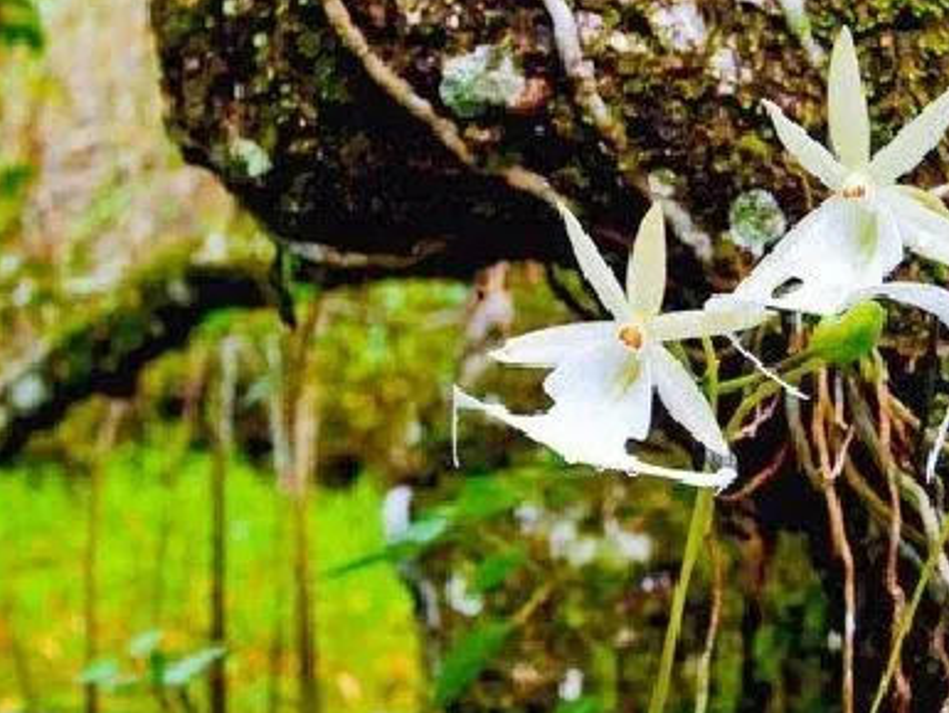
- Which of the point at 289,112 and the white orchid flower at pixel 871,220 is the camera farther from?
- the point at 289,112
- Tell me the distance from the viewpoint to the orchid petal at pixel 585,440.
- around 64.3 cm
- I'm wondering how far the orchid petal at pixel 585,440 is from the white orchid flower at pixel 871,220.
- around 8.5 cm
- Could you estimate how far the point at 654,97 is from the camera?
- around 73.5 cm
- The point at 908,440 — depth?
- around 73.4 cm
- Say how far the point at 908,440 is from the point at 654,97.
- around 11.2 cm
